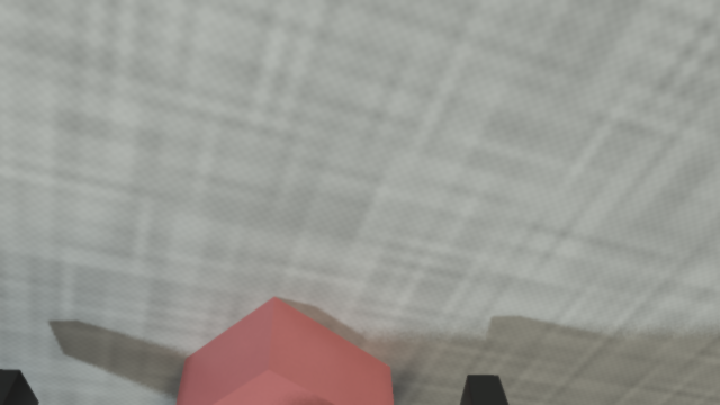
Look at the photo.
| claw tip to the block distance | 1.0 cm |
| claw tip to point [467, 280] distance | 4.9 cm |
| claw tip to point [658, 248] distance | 8.6 cm |
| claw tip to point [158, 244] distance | 3.4 cm |
